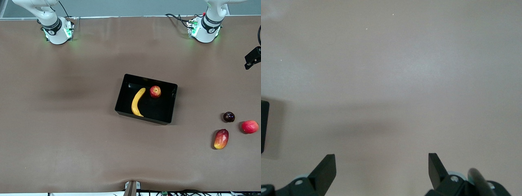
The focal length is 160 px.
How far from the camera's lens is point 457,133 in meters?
0.633

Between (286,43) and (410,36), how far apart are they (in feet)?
1.604

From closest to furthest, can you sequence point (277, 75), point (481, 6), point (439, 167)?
1. point (439, 167)
2. point (481, 6)
3. point (277, 75)

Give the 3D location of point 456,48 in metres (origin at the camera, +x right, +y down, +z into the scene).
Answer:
(0.246, -0.191, 0.604)

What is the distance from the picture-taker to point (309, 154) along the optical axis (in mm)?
659

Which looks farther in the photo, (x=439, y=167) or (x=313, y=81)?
(x=313, y=81)

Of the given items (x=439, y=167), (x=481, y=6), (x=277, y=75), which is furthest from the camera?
(x=277, y=75)

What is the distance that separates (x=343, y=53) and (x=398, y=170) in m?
0.526

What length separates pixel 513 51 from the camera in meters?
0.598

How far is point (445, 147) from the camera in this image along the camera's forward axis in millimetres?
640

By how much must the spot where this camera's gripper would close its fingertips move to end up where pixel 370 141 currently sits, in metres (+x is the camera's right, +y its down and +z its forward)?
(-0.079, 0.117, 0.482)

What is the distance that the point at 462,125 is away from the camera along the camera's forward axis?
2.067 ft

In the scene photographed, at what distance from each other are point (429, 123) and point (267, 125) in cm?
66.8

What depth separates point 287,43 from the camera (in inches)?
24.33

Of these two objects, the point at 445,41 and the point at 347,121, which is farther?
the point at 347,121

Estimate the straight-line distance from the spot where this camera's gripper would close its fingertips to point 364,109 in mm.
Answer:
481

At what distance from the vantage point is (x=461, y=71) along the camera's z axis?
2.003 feet

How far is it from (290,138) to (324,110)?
192mm

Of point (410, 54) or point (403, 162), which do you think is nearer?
point (410, 54)

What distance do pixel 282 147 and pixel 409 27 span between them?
717 millimetres

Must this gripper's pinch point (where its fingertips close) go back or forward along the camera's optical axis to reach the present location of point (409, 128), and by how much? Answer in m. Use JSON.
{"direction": "forward", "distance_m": 0.473}

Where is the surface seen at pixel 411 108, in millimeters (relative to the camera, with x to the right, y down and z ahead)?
(73, 40, 629)

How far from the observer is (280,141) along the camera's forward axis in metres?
0.656

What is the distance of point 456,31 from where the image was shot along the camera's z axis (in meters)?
0.598

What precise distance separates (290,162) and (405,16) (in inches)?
29.85

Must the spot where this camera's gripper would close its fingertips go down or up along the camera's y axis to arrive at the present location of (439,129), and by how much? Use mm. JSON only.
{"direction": "down", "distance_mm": 65}

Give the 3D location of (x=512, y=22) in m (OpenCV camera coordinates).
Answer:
(0.451, -0.285, 0.589)
